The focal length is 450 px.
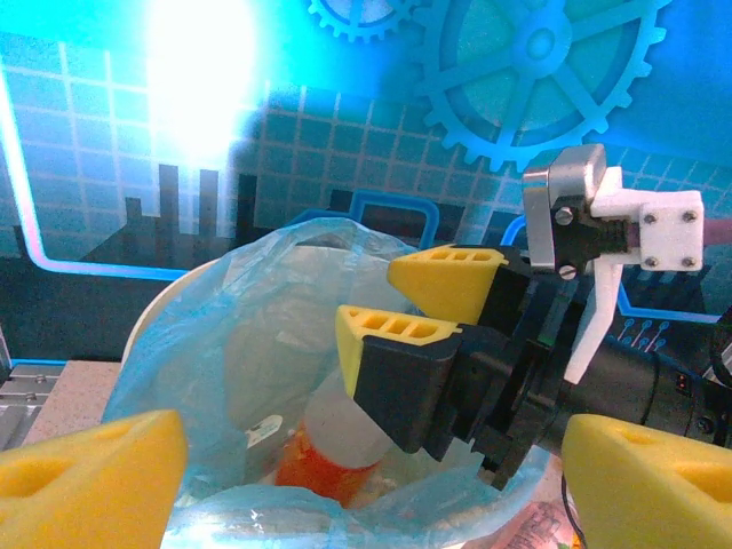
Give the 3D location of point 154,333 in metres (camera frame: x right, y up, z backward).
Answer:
(-0.120, -0.034, -0.251)

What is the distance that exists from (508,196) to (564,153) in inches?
17.11

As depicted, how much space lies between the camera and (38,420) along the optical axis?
522mm

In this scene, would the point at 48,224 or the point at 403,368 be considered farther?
the point at 48,224

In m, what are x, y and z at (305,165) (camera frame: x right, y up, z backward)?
(-0.069, 0.125, -0.512)

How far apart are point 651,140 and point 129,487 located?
2.183ft

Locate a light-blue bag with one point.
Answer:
(217, 343)

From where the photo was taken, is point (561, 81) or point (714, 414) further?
point (561, 81)

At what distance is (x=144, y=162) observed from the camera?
481 millimetres

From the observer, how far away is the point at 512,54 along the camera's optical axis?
1.570ft

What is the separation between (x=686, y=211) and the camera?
120mm

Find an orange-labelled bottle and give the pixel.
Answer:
(329, 448)

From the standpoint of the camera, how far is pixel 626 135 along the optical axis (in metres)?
0.553

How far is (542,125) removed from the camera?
529 mm

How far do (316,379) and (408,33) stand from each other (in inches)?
14.26

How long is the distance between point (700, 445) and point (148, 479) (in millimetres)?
96

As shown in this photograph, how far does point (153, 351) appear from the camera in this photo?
0.779ft

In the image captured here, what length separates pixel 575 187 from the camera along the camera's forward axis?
14.0cm

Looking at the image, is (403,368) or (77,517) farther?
(403,368)
